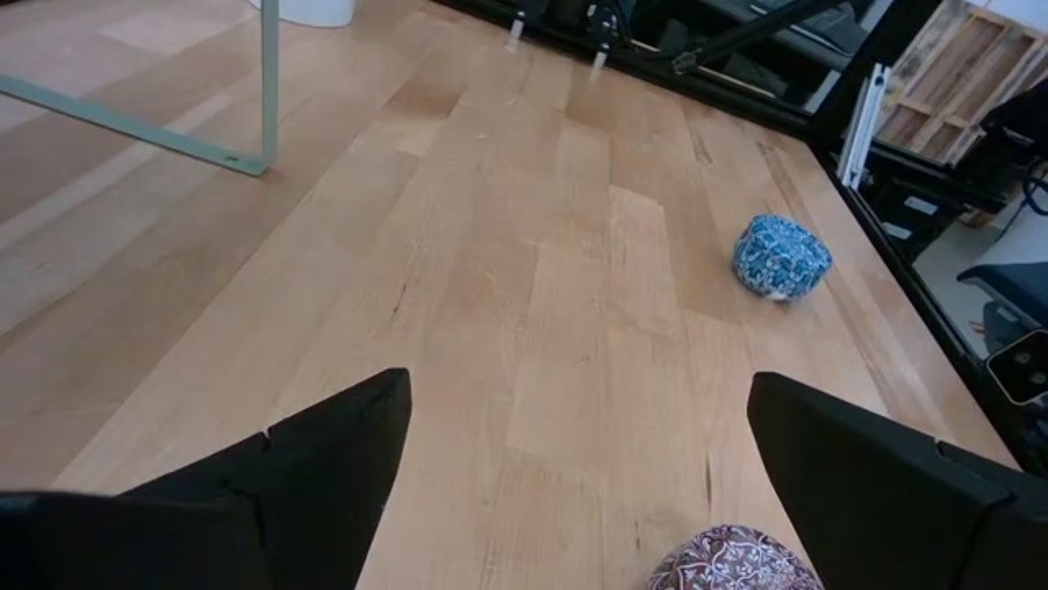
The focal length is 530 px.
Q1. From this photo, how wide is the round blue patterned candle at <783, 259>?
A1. 5.9 cm

